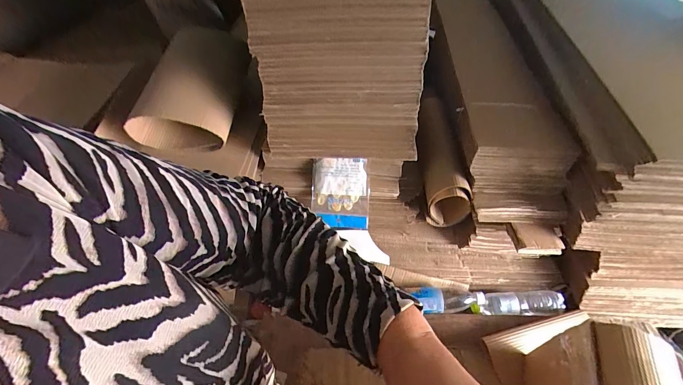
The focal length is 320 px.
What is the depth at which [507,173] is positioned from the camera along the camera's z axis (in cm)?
67.4

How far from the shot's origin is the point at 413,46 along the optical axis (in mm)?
546

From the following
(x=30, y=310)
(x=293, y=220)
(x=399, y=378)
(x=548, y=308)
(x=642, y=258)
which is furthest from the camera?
(x=548, y=308)

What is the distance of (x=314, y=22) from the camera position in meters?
0.486

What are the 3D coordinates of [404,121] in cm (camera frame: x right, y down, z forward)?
(13.2, -14.8, 67.6)

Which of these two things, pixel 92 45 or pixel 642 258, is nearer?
pixel 642 258

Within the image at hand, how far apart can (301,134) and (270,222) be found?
1.400 ft

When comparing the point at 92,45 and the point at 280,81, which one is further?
the point at 92,45

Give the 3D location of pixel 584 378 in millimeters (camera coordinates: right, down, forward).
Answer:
(407, 310, 541)

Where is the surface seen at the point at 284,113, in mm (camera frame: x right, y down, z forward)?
(-116, -162, 665)

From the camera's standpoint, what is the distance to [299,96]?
0.635 m

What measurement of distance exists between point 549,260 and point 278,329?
698 mm

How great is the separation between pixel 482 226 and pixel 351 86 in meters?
0.446

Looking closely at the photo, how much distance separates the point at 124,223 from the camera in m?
0.197

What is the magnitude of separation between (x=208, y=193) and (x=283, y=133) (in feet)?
1.495

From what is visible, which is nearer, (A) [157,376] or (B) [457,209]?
(A) [157,376]

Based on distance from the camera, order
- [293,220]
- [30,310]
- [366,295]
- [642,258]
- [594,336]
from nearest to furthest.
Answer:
1. [30,310]
2. [366,295]
3. [293,220]
4. [594,336]
5. [642,258]

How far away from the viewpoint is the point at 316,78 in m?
0.616

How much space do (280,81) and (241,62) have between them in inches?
14.94

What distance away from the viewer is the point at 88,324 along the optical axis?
6.00 inches

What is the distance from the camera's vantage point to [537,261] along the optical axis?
0.829 metres

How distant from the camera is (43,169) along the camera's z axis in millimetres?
165

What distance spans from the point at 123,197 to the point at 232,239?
9.5cm
